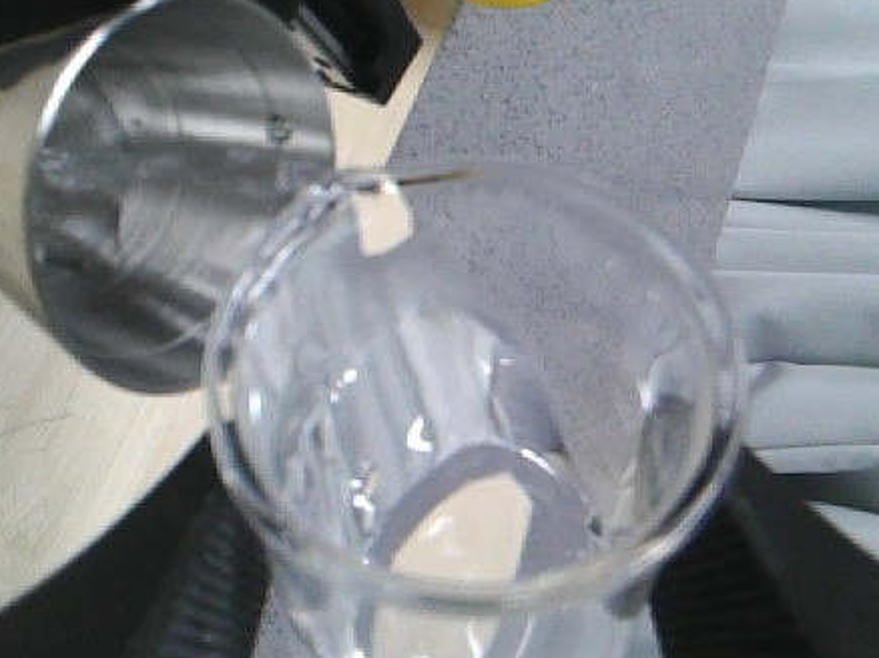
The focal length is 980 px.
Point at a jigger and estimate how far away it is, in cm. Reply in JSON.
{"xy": [103, 161], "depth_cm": 12.4}
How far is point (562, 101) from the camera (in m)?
0.460
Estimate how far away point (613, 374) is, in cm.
11.5
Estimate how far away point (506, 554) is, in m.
0.125
